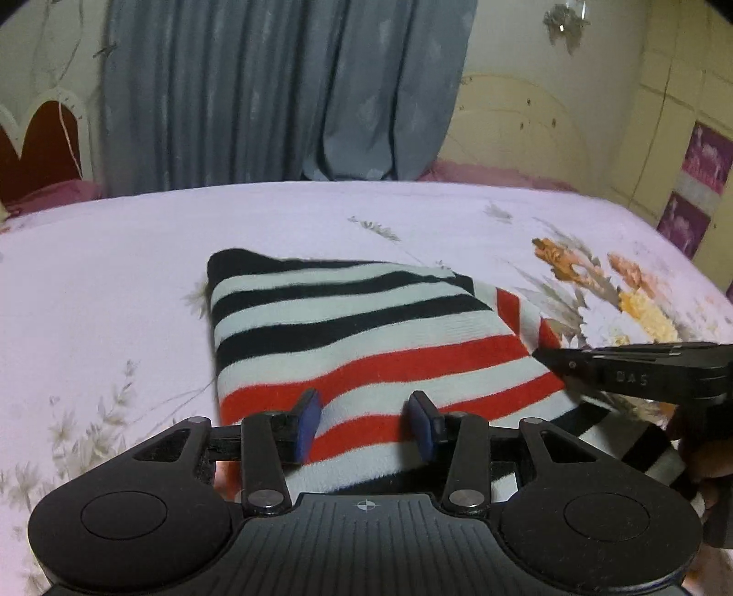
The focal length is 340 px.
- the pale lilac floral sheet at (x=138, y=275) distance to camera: 251 mm.
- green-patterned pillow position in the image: Green-patterned pillow not visible.
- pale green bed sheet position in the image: Can't see any pale green bed sheet.
